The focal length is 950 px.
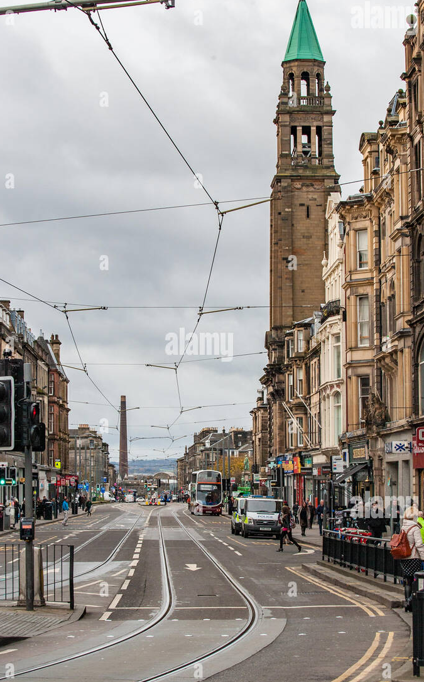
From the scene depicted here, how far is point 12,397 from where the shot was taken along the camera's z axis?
14.7 m

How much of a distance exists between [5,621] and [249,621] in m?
4.25

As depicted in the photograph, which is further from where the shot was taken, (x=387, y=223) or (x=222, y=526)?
(x=222, y=526)

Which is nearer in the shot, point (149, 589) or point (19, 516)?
point (149, 589)

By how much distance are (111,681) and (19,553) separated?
8375 mm

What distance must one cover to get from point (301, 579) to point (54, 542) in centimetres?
1707

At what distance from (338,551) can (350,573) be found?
96.1 inches

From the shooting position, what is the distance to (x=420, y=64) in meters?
40.1

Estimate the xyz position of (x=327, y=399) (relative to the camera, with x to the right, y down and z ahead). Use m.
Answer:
(7.89, 3.97, 64.64)

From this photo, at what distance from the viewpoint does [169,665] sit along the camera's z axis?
11887 millimetres

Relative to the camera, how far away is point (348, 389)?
176 feet

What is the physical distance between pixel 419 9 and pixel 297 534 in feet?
89.6

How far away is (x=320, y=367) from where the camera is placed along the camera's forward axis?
223 feet

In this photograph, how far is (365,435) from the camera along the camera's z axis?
164 feet

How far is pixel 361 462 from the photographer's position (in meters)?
51.5

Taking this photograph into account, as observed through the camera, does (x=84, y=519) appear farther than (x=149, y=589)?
Yes

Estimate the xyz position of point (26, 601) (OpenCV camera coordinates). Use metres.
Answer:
(-3.30, 4.65, 16.68)

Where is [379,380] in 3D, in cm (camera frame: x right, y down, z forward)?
(865, 204, 4911)

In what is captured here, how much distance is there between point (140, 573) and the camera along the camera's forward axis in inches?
1037

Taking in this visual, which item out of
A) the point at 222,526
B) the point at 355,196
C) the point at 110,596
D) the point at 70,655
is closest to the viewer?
the point at 70,655

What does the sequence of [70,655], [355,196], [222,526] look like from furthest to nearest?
1. [222,526]
2. [355,196]
3. [70,655]

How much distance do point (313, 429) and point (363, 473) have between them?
25080 millimetres

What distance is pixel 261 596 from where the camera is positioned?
2061 centimetres
